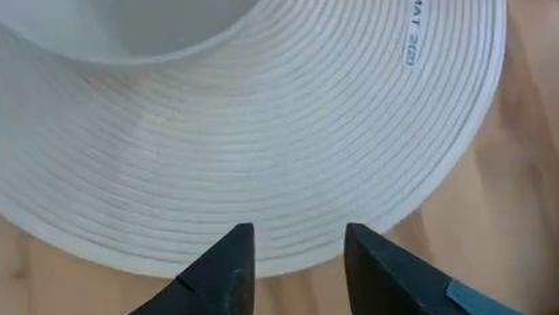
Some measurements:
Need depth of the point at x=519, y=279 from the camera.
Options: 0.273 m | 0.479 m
0.273 m
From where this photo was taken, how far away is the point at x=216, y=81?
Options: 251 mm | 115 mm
251 mm
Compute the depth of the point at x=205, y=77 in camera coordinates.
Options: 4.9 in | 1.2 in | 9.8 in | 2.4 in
9.8 in
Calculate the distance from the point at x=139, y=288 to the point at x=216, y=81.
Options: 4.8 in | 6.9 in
4.8 in
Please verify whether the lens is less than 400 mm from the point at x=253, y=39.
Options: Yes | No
Yes
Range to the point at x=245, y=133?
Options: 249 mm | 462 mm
249 mm
